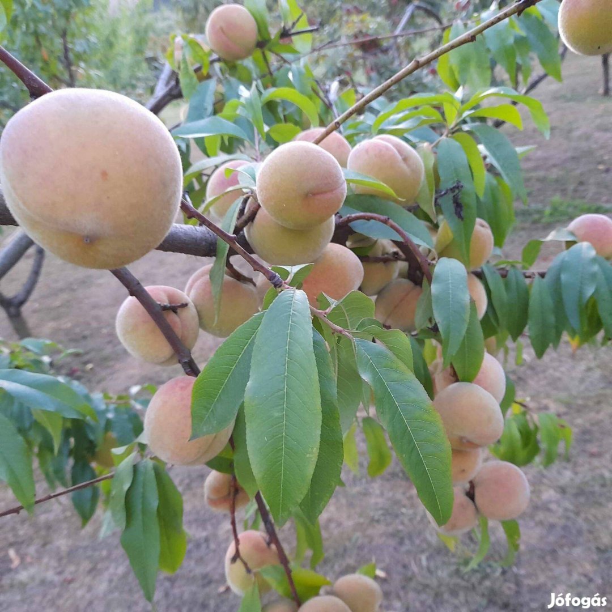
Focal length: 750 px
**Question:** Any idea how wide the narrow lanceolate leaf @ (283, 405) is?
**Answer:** I'd say 4.0 centimetres.

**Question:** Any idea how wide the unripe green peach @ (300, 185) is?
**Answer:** I'd say 6.0 centimetres.

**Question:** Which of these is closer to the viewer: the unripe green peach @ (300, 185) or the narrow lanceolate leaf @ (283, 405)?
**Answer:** The narrow lanceolate leaf, it seems.

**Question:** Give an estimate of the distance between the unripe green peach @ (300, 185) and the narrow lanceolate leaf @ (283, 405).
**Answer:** Estimated: 16.3 centimetres.

